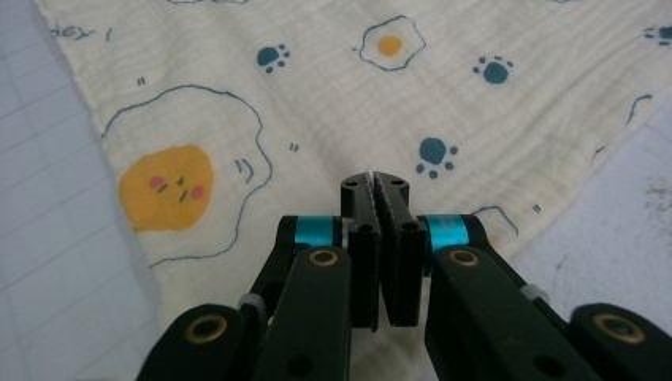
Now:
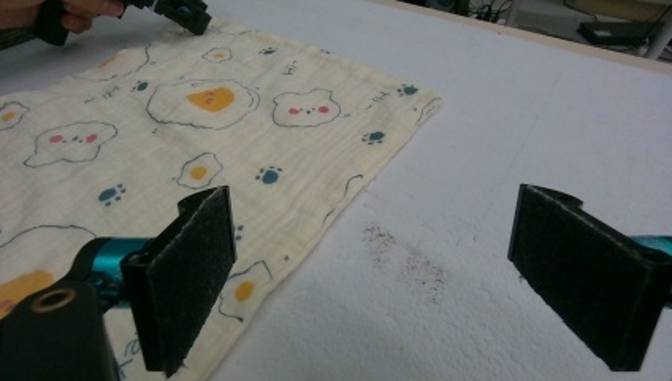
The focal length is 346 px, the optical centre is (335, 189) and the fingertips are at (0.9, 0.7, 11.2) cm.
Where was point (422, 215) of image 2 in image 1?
out of view
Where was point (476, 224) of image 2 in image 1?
out of view
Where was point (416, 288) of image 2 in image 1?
out of view
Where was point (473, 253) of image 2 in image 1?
out of view
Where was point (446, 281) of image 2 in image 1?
out of view
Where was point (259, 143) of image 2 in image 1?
[474, 16]
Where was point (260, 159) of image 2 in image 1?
[478, 41]
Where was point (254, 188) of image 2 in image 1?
[472, 86]
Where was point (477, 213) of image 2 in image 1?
out of view
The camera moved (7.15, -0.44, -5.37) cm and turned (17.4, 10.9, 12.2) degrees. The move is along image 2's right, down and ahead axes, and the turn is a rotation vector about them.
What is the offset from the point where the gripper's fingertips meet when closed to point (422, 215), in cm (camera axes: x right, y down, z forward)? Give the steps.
Match in image 1: out of view, so can't triangulate
Depth by eye ≈ 19.4 cm
Right of the camera = (x − centre x) × depth / focal length = (422 − 335) × 19.4 / 346 = 4.9 cm
Down from the camera = (y − centre y) × depth / focal length = (215 − 189) × 19.4 / 346 = 1.5 cm
From the fingertips = (right, down, depth) − fingertips = (4.9, 1.5, 19.4) − (0.9, 0.7, 11.2) = (4.0, 0.8, 8.2) cm
Is that point where the fingertips would close? no
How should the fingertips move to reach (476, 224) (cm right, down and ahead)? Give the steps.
Match in image 1: out of view, so can't triangulate
Depth by eye ≈ 18.9 cm
Right of the camera = (x − centre x) × depth / focal length = (476 − 335) × 18.9 / 346 = 7.7 cm
Down from the camera = (y − centre y) × depth / focal length = (224 − 189) × 18.9 / 346 = 1.9 cm
From the fingertips = (right, down, depth) − fingertips = (7.7, 1.9, 18.9) − (0.9, 0.7, 11.2) = (6.8, 1.2, 7.7) cm
Is that point where the fingertips would close? no
